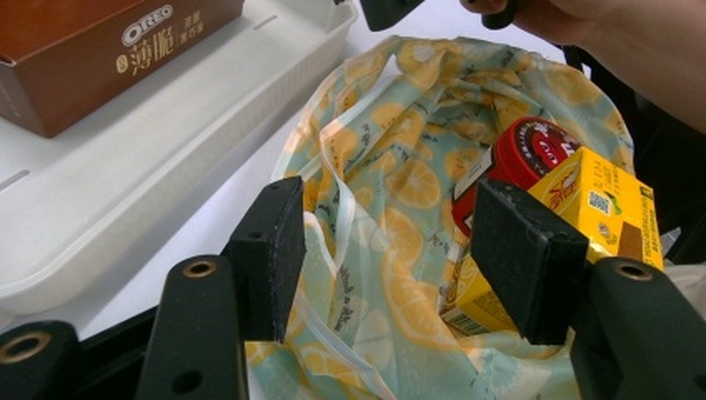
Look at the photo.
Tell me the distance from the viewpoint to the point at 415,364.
133 mm.
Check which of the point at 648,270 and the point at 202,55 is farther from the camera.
The point at 202,55.
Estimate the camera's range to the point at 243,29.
305 mm.
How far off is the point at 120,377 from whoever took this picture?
61 mm.
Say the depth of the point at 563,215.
157 mm.
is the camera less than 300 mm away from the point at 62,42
Yes.
